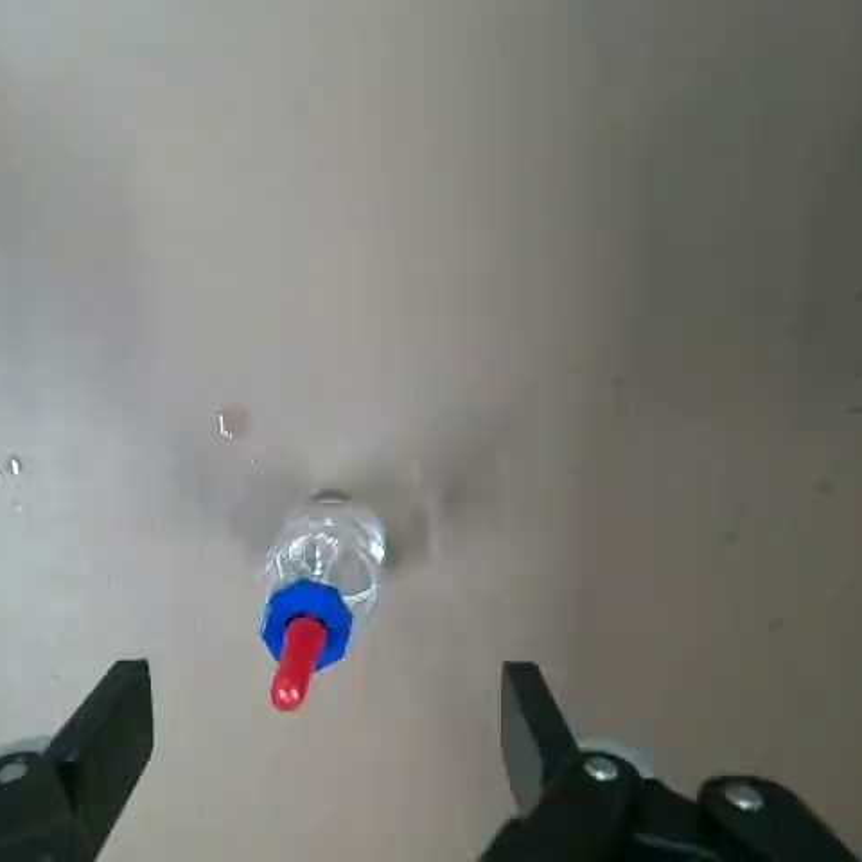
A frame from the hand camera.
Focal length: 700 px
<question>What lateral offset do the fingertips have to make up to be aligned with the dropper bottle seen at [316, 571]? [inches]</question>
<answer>left by 0.5 in</answer>
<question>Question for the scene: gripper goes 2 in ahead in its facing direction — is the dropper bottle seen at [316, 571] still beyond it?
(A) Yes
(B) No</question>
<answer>A</answer>
